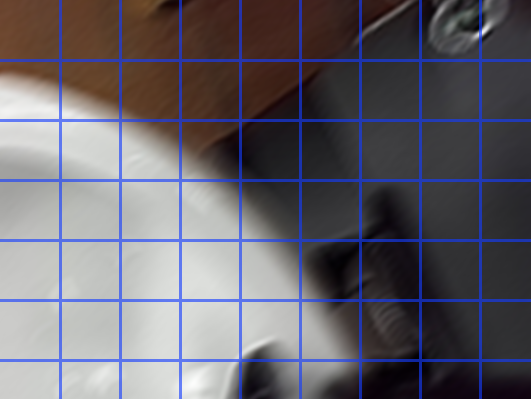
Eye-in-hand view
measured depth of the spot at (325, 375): 4.1 inches
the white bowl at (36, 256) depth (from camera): 6.1 inches
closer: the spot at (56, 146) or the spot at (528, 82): the spot at (56, 146)
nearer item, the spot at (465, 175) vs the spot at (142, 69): the spot at (465, 175)
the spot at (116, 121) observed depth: 4.0 inches
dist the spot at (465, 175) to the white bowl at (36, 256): 16.4 inches
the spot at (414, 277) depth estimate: 17.0 inches
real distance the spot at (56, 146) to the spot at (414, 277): 16.1 inches
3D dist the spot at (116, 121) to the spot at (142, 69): 39.8 inches
